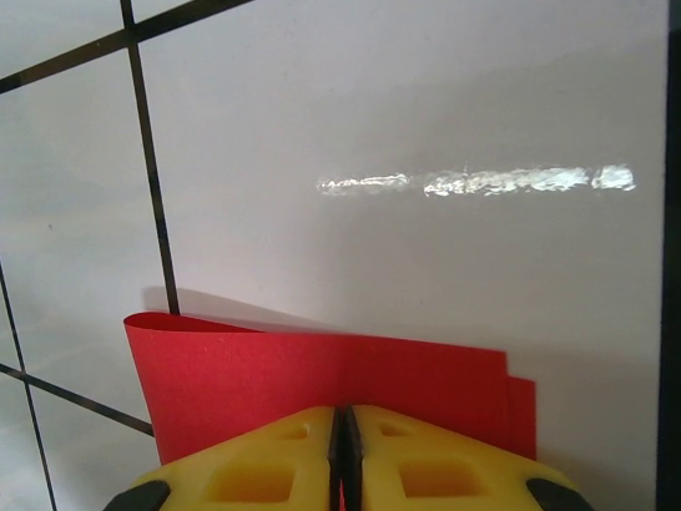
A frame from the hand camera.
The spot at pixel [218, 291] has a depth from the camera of 10.7 cm.
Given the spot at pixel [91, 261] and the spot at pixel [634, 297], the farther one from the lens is the spot at pixel [91, 261].
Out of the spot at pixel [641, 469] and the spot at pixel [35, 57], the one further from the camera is the spot at pixel [35, 57].
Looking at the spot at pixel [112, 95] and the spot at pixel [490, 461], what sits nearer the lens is the spot at pixel [490, 461].
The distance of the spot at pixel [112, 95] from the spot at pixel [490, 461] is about 10.9 cm.
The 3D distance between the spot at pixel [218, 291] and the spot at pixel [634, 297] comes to 7.8 cm.
